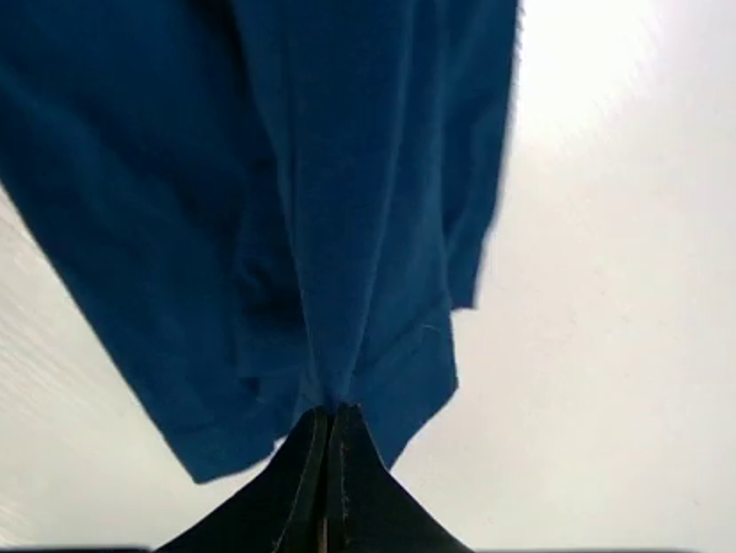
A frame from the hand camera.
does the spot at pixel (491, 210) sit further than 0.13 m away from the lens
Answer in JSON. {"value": true}
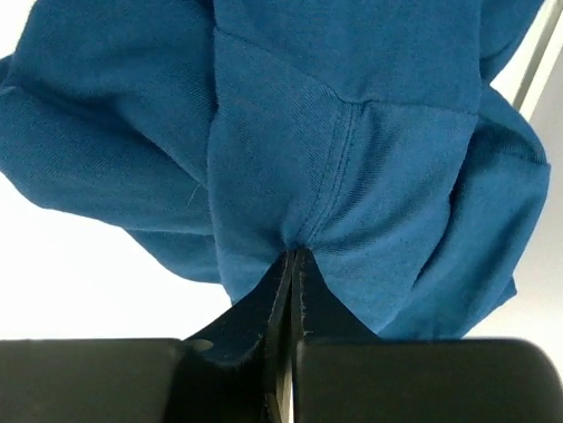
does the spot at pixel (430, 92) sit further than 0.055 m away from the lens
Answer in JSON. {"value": true}
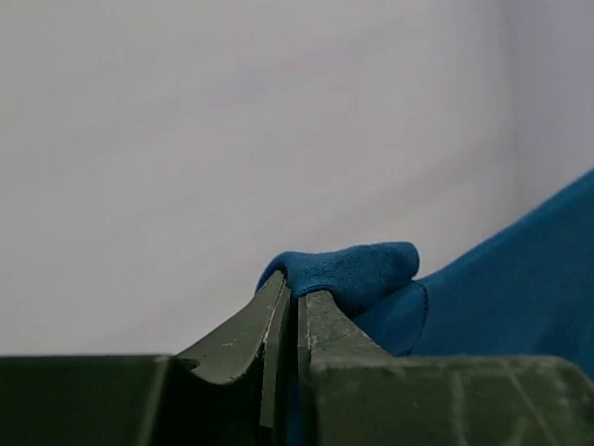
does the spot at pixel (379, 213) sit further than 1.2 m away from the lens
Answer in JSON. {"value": false}
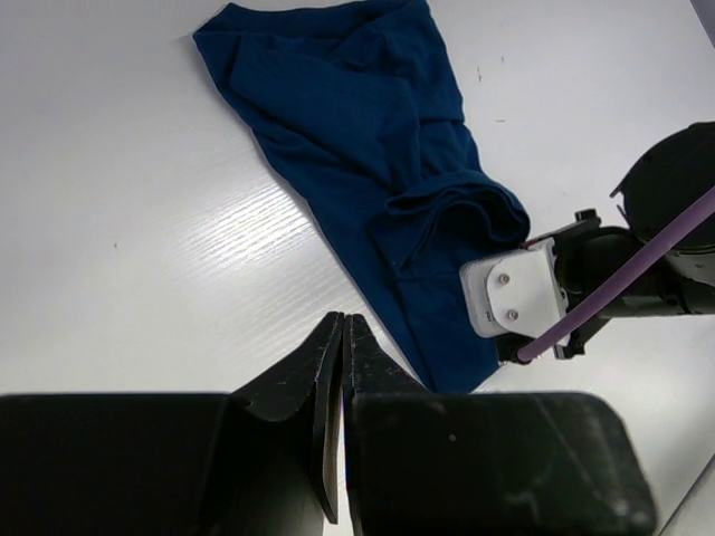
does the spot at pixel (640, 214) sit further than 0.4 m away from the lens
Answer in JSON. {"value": false}
